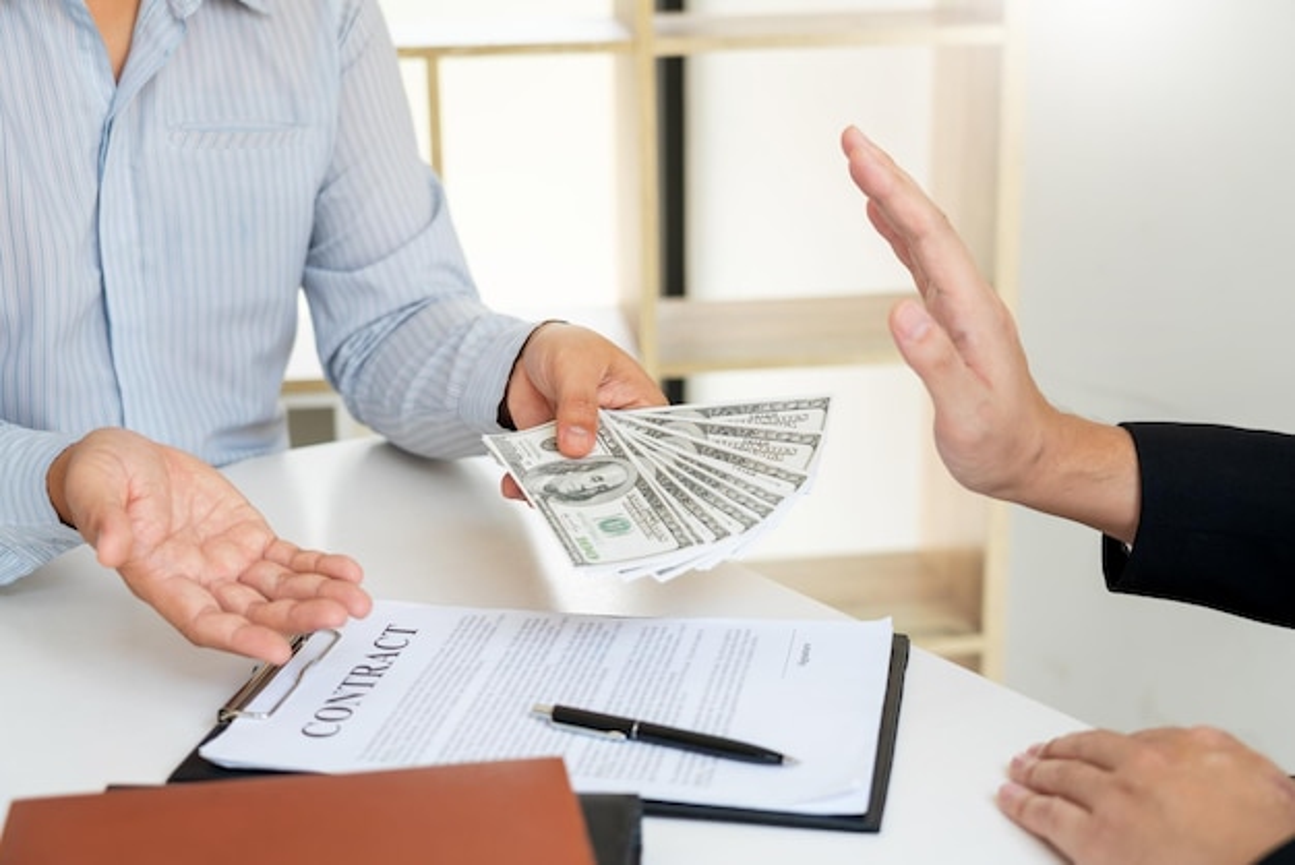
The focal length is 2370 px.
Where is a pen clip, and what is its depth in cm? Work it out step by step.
Location: (578, 727)
Edges: (532, 710), (625, 739)
Span in the image = √((625 - 532)² + (739 - 710)²) = 97 px
Physical span ≈ 4.3 cm
Depth = focal length × physical span / span in the image = 2370 × 4.3 / 97 = 105.1 cm
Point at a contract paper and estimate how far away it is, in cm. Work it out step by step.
Location: (592, 669)
Edges: (207, 743), (878, 706)
Span in the image = √((878 - 207)² + (743 - 706)²) = 672 px
Physical span ≈ 30.6 cm
Depth = focal length × physical span / span in the image = 2370 × 30.6 / 672 = 107.9 cm
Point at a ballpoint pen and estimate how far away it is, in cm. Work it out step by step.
Location: (660, 735)
Edges: (534, 710), (793, 762)
Span in the image = √((793 - 534)² + (762 - 710)²) = 264 px
Physical span ≈ 11.5 cm
Depth = focal length × physical span / span in the image = 2370 × 11.5 / 264 = 103.2 cm
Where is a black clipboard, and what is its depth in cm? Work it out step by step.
Location: (646, 808)
Edges: (193, 752), (888, 770)
Span in the image = √((888 - 193)² + (770 - 752)²) = 695 px
Physical span ≈ 30.4 cm
Depth = focal length × physical span / span in the image = 2370 × 30.4 / 695 = 103.7 cm
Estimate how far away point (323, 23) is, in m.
1.58
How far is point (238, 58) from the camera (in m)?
1.55
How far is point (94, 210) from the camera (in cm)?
148.8
